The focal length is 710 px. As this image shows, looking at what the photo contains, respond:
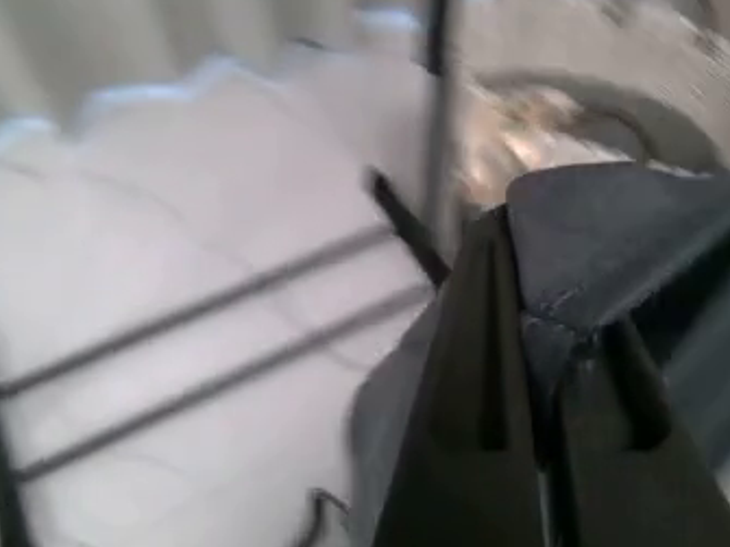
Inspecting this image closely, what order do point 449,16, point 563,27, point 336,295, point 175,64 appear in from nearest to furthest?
point 449,16
point 563,27
point 336,295
point 175,64

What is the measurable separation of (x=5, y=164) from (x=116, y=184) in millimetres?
209

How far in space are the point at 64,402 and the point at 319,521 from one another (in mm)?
430

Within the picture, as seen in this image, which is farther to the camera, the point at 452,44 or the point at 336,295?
the point at 336,295

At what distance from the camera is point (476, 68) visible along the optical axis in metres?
1.067

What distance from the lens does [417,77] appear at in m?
1.512

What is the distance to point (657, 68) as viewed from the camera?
99.1cm

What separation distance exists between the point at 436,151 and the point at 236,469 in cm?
54.6

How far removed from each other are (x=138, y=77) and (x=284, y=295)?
568 millimetres

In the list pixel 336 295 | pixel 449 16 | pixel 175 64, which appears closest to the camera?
pixel 449 16

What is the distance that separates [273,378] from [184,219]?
363 mm

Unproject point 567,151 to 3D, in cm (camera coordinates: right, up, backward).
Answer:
(23.6, 14.1, -79.5)

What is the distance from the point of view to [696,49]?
36.48 inches

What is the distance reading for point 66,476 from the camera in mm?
1076

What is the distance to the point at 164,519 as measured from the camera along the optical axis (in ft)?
3.412

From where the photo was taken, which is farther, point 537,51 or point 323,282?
point 323,282

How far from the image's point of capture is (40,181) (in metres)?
1.370

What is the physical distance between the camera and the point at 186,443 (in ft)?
3.598

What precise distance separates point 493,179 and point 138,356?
0.663 metres

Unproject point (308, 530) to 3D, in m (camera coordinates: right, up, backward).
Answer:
(-0.074, -0.362, -1.027)

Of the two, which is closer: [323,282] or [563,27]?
[563,27]

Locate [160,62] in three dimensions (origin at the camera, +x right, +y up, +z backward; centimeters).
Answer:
(-38.9, 41.0, -141.9)

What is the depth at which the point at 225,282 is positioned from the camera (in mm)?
1246
